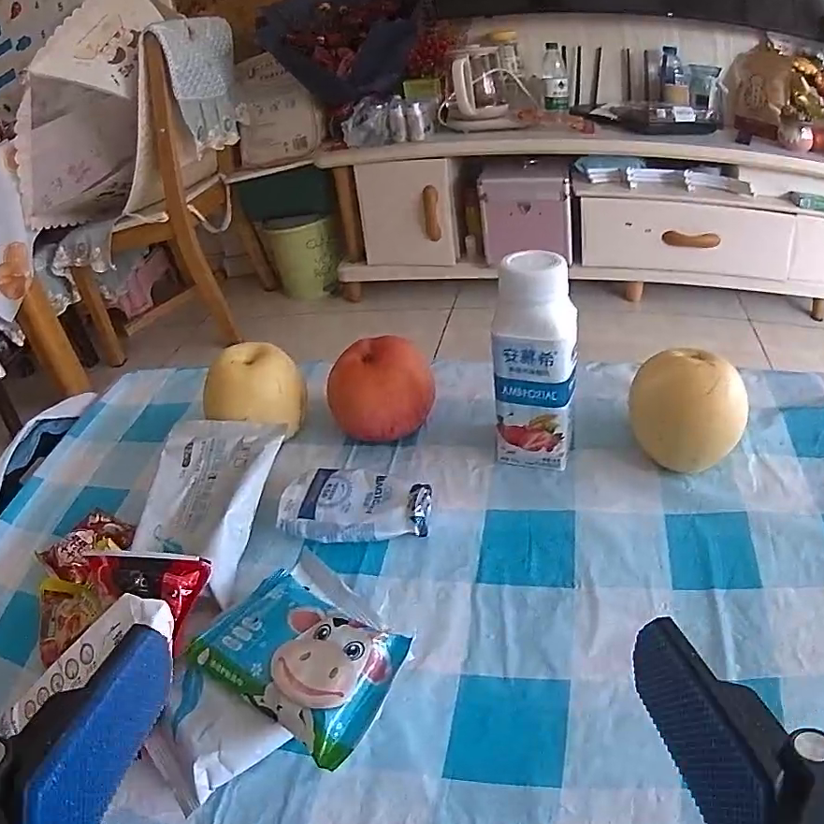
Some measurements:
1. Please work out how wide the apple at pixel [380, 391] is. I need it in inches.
3.0
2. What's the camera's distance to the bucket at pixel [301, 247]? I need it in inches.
61.0
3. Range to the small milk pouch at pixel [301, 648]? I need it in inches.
10.0
